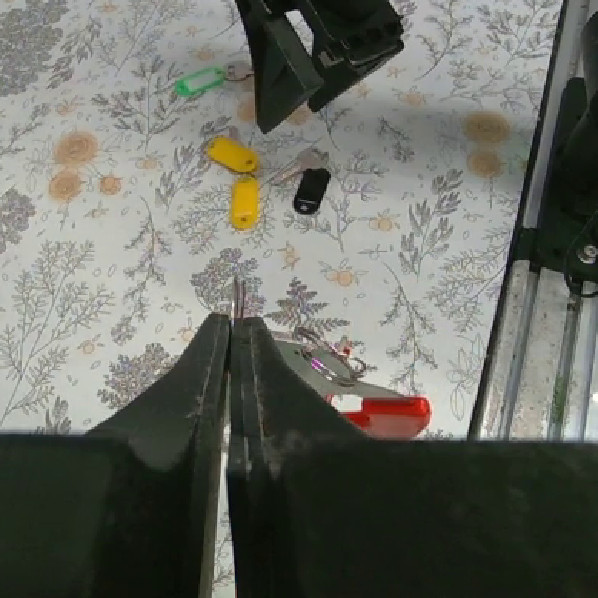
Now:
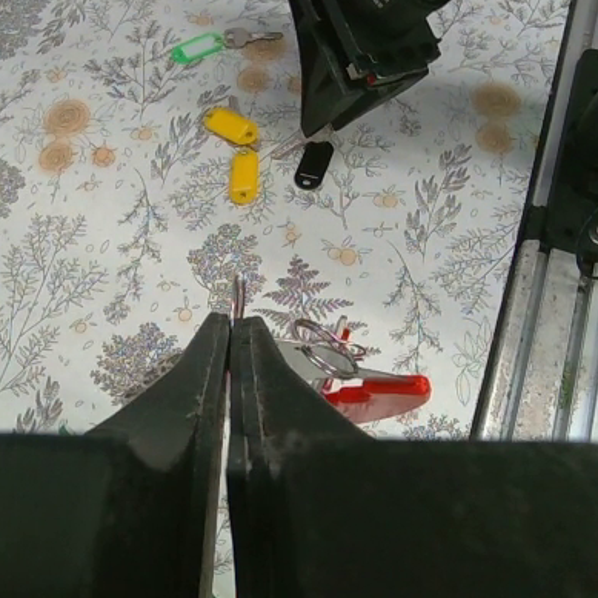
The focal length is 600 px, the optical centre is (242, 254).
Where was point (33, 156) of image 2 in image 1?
[43, 185]
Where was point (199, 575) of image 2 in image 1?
on the gripper
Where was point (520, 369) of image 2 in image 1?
[513, 385]
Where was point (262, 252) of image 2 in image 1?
[262, 275]
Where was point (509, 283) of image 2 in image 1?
[501, 302]
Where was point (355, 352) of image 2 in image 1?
[354, 368]
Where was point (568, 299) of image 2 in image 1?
[558, 316]
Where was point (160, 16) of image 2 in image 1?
[164, 51]
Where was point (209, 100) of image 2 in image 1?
[211, 131]
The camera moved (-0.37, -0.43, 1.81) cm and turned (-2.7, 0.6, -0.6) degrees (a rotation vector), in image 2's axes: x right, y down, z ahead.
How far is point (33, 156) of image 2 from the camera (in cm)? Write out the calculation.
Match in image 1: (43, 185)
Lens distortion: small
With the camera's turn undone = (43, 185) rotated by (2.7, -0.6, 0.6) degrees = (36, 154)
Disparity in x = 36 − 33 = 3 px, too small to triangulate
Depth by eye ≈ 48.4 cm
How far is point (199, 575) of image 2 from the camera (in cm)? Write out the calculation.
Match in image 1: it moves with the camera, so can't triangulate
Depth by eye ≈ 6.6 cm
